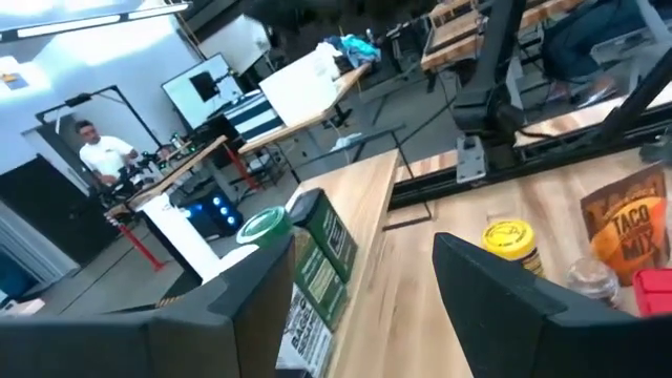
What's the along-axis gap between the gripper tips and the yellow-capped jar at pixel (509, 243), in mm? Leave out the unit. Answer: 190
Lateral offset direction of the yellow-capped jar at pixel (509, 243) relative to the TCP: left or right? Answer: right
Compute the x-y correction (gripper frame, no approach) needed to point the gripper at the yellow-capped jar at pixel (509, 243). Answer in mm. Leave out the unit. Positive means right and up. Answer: 152, -100
